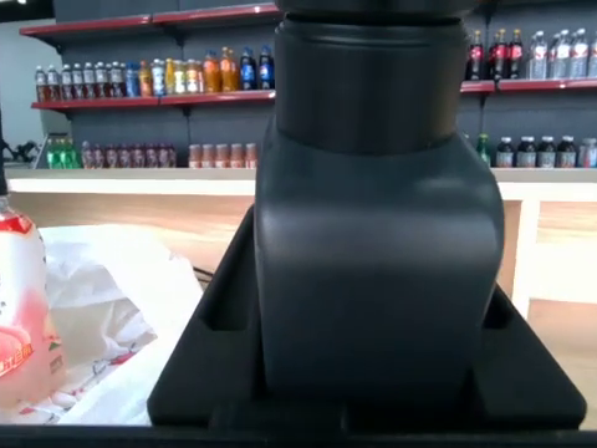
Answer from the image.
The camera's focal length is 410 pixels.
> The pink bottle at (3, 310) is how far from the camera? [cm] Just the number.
36
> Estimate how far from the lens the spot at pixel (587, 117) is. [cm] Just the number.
166
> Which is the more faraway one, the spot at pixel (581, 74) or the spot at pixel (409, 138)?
spot at pixel (581, 74)
